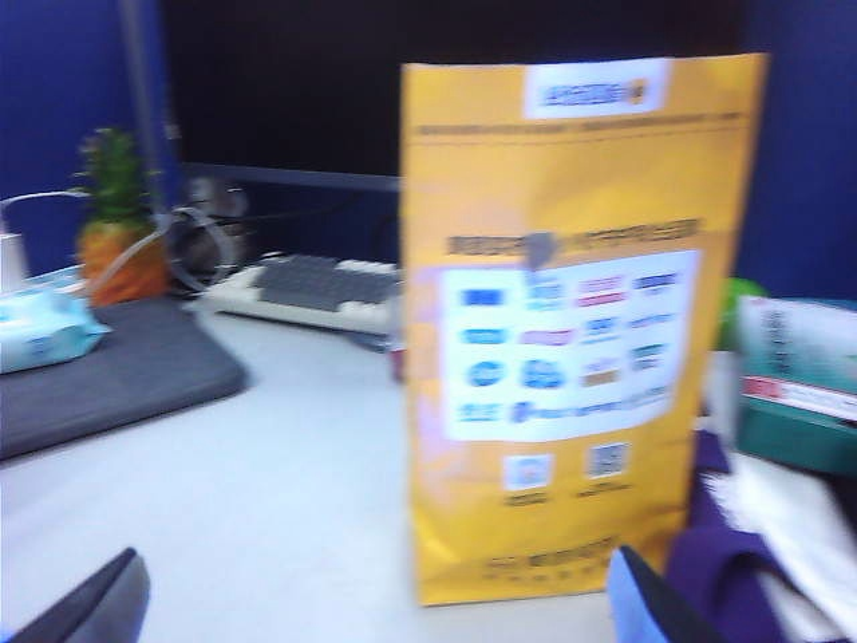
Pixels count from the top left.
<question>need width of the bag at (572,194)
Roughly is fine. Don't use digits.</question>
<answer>Fifteen centimetres</answer>
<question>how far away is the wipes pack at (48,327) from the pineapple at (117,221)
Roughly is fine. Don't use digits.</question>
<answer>Twenty-one centimetres</answer>
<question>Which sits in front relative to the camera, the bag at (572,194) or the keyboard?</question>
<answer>The bag</answer>
